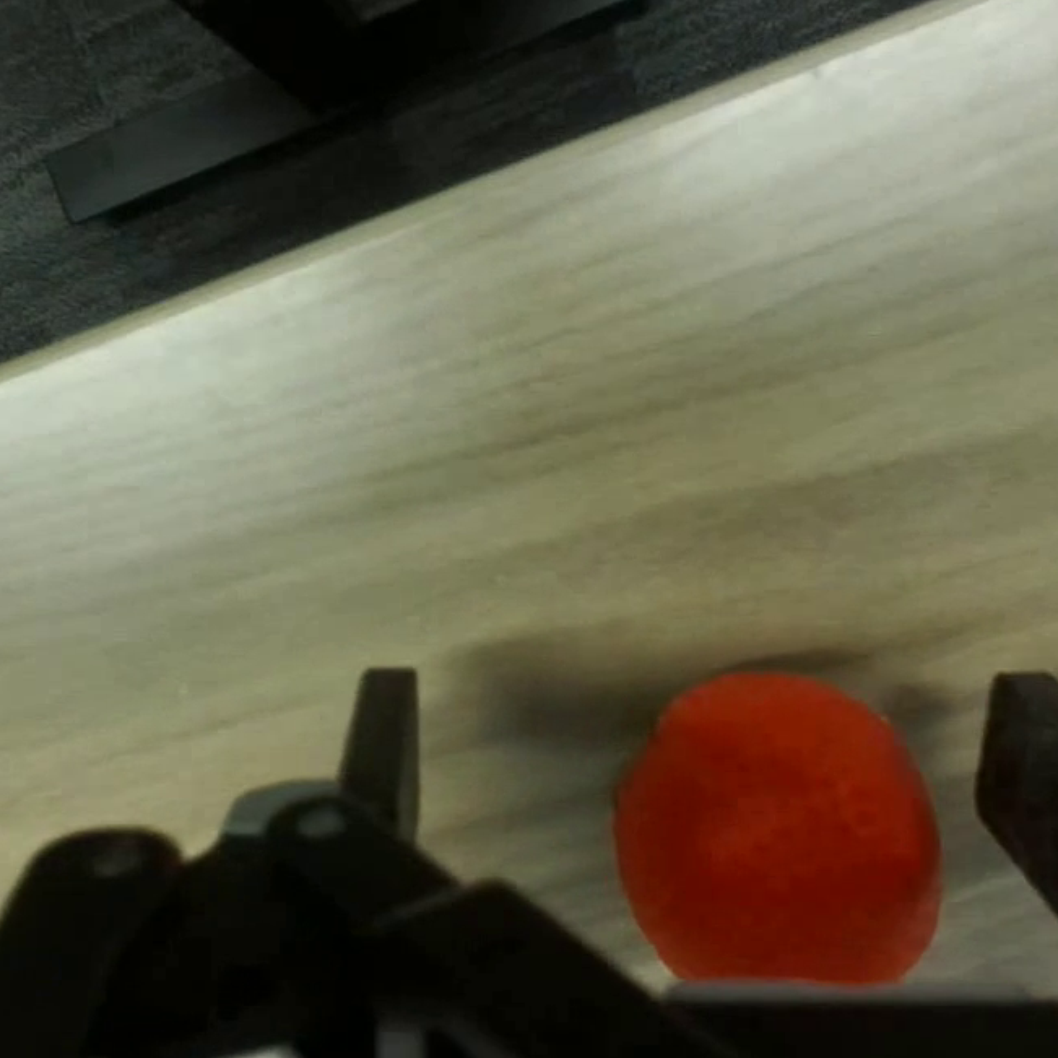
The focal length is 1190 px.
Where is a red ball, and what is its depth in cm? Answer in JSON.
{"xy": [777, 837], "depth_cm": 15.2}
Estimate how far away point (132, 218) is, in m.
1.26
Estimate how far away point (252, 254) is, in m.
1.25
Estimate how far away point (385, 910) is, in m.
0.10
